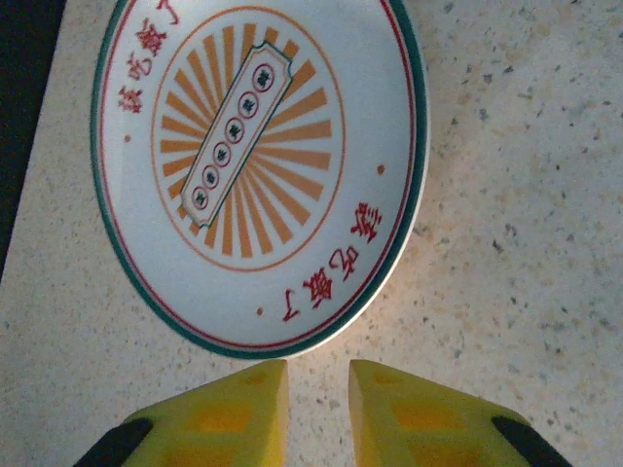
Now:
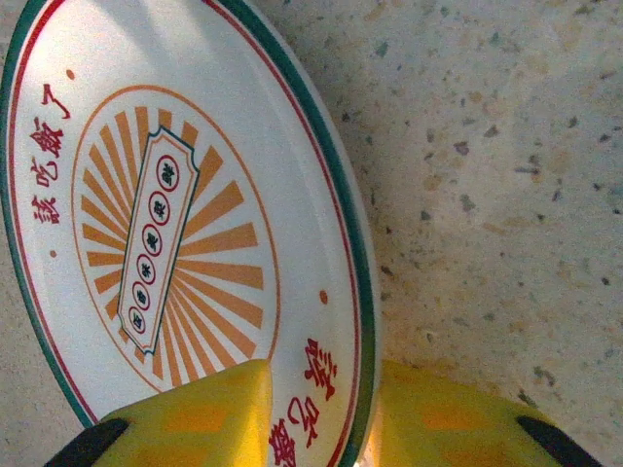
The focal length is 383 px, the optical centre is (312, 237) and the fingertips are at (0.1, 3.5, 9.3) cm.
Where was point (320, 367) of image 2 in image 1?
[366, 221]
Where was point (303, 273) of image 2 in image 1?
[366, 155]
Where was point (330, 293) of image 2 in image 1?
[388, 166]
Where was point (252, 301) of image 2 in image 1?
[316, 179]
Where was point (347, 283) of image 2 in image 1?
[404, 158]
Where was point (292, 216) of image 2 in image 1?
[367, 114]
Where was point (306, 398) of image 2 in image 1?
[348, 247]
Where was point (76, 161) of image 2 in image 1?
[172, 62]
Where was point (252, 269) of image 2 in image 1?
[322, 154]
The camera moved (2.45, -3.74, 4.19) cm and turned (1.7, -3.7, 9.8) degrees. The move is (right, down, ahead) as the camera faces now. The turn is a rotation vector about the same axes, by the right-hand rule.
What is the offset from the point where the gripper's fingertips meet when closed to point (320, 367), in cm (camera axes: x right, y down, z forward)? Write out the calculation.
Match in image 1: (366, 221)
Lens distortion: small
Corrected for the turn = (366, 221) rotated by (-1.7, 3.7, -9.8) degrees = (389, 221)
Disparity in y = 221 − 367 = -146 px
Pixels from centre = 221 − 237 = -16 px
Depth = (focal length × move down − pixels from centre × move ahead) / disparity = (383 × (-3.74) − (-16) × 4.19) / (-146) = (-1432.42 − (-67.04)) / (-146) = -1365.38 / (-146) = 9.4 cm
Right of the camera = (x − centre x) × depth / focal length = (320 − 312) × 9.4 / 383 = 0.2 cm
Down from the camera = (y − centre y) × depth / focal length = (367 − 237) × 9.4 / 383 = 3.2 cm
From the fingertips = (right, down, depth) − fingertips = (0.2, 3.2, 9.4) − (0.1, 3.5, 9.3) = (0.1, -0.3, 0.1) cm
Between the fingers? yes
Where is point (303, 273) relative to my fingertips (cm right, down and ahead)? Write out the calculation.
Match in image 1: (366, 155)
Lens distortion: small
Corrected for the turn = (366, 155) rotated by (-1.7, 3.7, -9.8) degrees = (377, 156)
Disparity in y = 156 − 273 = -117 px
Pixels from centre = 156 − 237 = -81 px
Depth = (focal length × move down − pixels from centre × move ahead) / disparity = (383 × (-3.74) − (-81) × 4.19) / (-117) = (-1432.42 − (-339.39)) / (-117) = -1093.03 / (-117) = 9.3 cm
Right of the camera = (x − centre x) × depth / focal length = (303 − 312) × 9.3 / 383 = -0.2 cm
Down from the camera = (y − centre y) × depth / focal length = (273 − 237) × 9.3 / 383 = 0.9 cm
From the fingertips = (right, down, depth) − fingertips = (-0.2, 0.9, 9.3) − (0.1, 3.5, 9.3) = (-0.3, -2.6, 0.0) cm
Between the fingers? no
